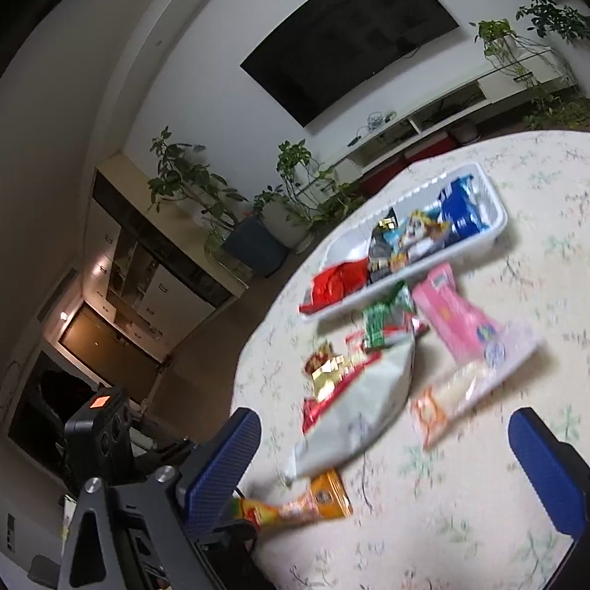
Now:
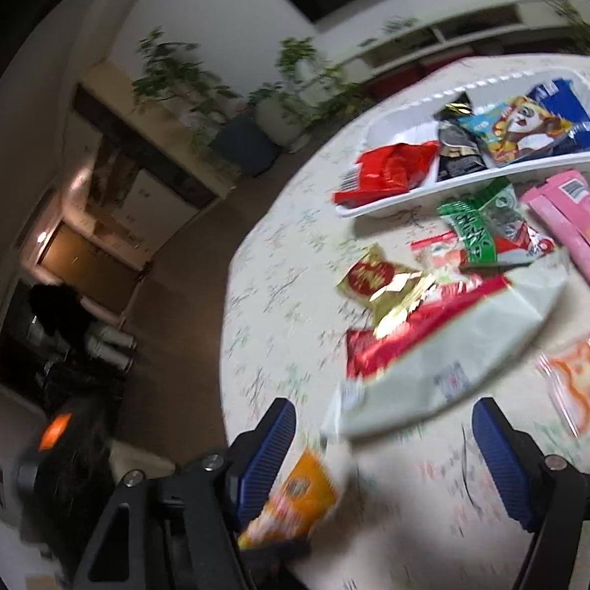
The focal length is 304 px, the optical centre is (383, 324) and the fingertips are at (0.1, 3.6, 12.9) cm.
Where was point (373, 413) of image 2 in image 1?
[314, 455]
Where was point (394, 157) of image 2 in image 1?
[336, 274]
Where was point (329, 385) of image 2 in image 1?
[294, 439]
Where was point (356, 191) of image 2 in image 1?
[311, 304]
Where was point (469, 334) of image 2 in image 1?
[360, 392]
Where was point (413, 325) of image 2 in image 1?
[334, 391]
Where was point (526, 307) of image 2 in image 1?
[391, 369]
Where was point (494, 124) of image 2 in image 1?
[400, 237]
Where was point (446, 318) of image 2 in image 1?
[348, 383]
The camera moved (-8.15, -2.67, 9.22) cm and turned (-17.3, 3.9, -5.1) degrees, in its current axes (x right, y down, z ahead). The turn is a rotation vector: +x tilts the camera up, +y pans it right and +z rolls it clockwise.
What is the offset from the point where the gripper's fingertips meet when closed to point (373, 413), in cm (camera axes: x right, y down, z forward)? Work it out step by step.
In image 1: (314, 455)
Lens distortion: too large to triangulate
Depth by eye ≈ 15.9 cm
Right of the camera = (x - centre x) · depth / focal length = (373 - 383) · 15.9 / 304 = -0.5 cm
Down from the camera = (y - centre y) · depth / focal length = (413 - 324) · 15.9 / 304 = 4.7 cm
From the fingertips = (right, down, depth) - fingertips = (-0.5, 4.7, 15.9) - (0.1, 3.6, 12.9) = (-0.6, 1.1, 3.0) cm
Between the fingers? no
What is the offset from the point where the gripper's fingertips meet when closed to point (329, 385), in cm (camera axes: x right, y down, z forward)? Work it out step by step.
In image 1: (294, 439)
Lens distortion: too large to triangulate
Depth by eye ≈ 21.5 cm
Right of the camera ≈ -3.9 cm
Down from the camera ≈ 4.5 cm
From the fingertips = (right, down, depth) - fingertips = (-3.9, 4.5, 21.5) - (0.1, 3.6, 12.9) = (-4.0, 0.9, 8.6) cm
Between the fingers? no
